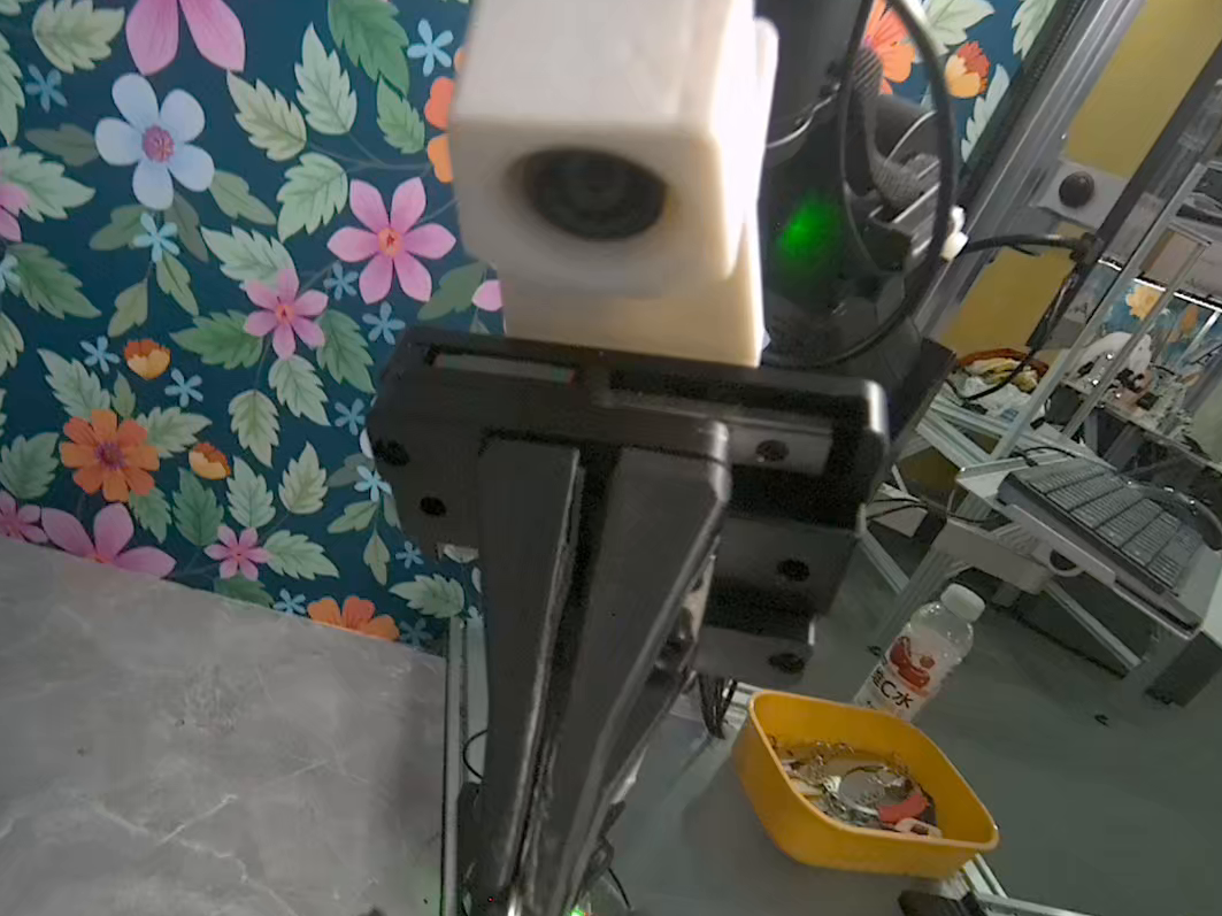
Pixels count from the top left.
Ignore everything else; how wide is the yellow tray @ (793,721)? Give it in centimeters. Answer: 26.3 cm, roughly.
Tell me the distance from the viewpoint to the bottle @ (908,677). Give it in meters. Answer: The camera is 0.878 m from the bottle @ (908,677).
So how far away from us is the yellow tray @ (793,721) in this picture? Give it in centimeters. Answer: Somewhere near 81.1 cm.
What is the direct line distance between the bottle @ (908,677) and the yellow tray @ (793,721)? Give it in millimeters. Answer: Roughly 173 mm.
